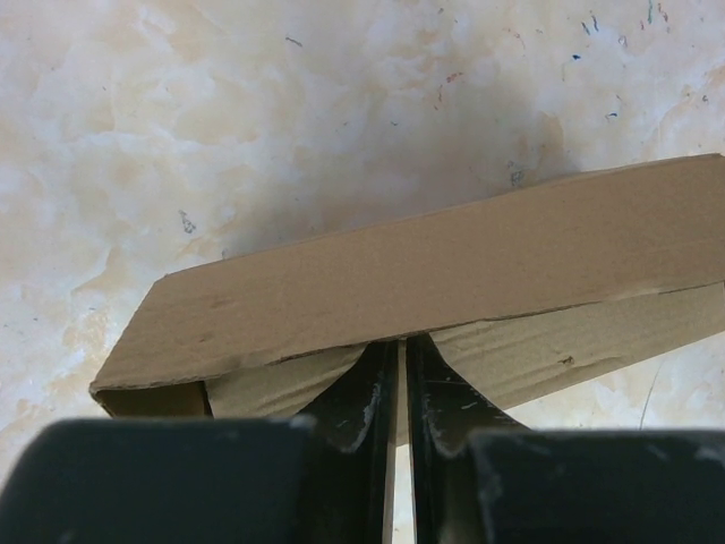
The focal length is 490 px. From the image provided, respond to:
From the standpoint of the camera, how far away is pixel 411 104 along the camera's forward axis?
0.727ft

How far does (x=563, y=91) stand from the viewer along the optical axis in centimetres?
22.8

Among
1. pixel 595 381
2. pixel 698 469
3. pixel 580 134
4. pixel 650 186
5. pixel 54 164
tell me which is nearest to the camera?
pixel 698 469

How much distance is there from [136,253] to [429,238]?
142mm

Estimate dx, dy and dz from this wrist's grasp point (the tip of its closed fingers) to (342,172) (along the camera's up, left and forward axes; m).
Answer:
(0.064, 0.021, 0.075)

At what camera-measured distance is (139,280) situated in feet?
0.732

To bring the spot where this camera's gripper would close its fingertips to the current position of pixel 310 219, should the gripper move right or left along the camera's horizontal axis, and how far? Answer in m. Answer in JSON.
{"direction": "left", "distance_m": 0.035}

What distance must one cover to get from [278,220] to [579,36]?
6.57 inches

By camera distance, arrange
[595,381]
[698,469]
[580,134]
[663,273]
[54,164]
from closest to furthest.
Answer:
[698,469] < [663,273] < [54,164] < [580,134] < [595,381]

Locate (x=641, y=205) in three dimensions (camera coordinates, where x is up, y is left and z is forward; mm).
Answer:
(19, -80, 133)

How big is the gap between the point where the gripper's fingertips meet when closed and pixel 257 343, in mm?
47

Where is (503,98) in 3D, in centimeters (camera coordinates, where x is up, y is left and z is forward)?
(8.2, -6.7, 22.6)

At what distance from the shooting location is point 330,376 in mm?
147

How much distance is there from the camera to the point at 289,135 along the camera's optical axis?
0.219 m

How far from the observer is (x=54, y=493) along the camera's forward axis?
3.2 cm

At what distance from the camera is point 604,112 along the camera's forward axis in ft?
0.763

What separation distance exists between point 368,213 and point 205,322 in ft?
0.376

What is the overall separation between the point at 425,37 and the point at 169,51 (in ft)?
0.357

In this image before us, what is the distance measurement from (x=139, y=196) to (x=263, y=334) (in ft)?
0.420

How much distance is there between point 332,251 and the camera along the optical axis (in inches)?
5.79

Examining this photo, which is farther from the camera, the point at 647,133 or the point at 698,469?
the point at 647,133

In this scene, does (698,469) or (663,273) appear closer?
(698,469)

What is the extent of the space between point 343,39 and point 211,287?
13.1 cm

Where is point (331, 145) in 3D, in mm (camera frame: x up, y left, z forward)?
(57, 14, 221)

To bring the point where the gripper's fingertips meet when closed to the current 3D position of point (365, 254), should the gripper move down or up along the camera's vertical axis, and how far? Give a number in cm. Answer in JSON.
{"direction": "up", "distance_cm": 2.4}

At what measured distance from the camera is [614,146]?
23.6 centimetres

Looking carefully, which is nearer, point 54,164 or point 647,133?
point 54,164
